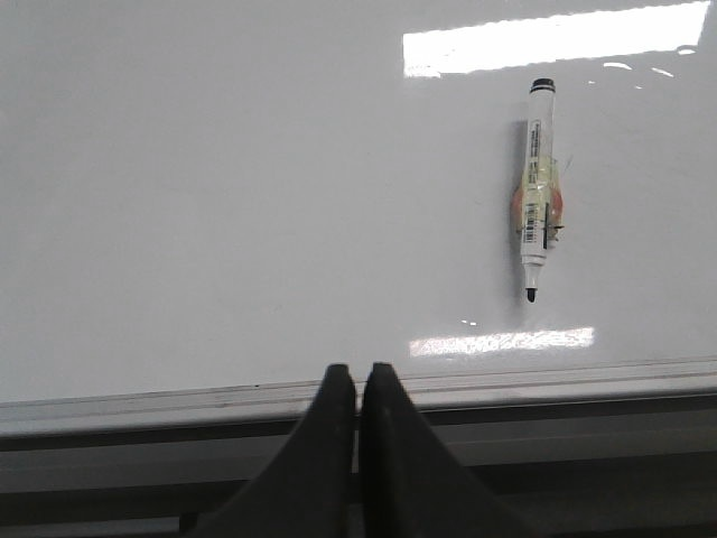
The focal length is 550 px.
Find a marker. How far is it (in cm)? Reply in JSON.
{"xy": [536, 201], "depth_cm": 32.7}
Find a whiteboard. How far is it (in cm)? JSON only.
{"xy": [248, 201], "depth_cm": 35.4}
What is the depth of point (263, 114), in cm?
37.1
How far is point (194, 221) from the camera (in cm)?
35.1
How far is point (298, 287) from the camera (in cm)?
33.8
